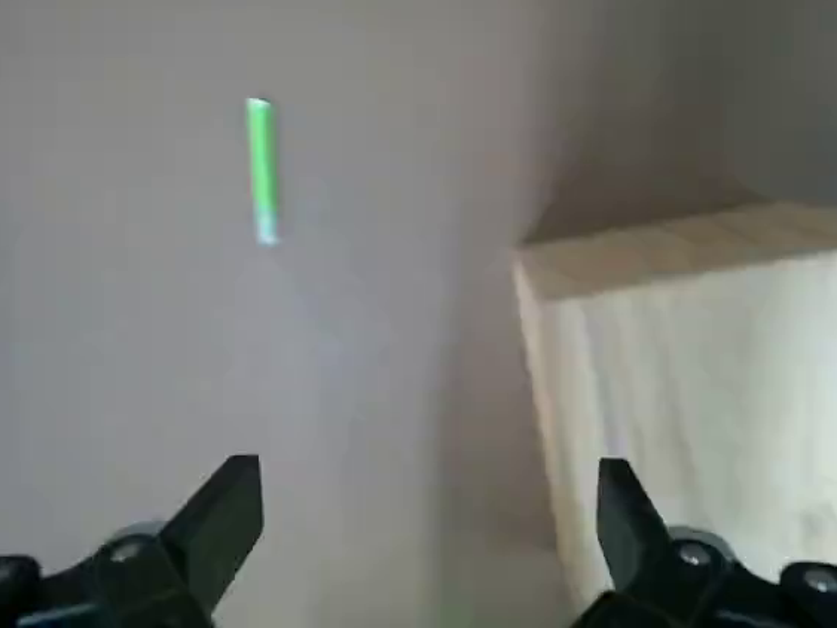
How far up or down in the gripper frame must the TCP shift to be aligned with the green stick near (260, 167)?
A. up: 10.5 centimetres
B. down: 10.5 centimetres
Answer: A
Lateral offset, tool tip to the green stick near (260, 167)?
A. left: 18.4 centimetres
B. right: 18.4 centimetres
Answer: A
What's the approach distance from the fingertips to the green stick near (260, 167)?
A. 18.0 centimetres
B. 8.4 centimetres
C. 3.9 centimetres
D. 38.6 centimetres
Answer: D
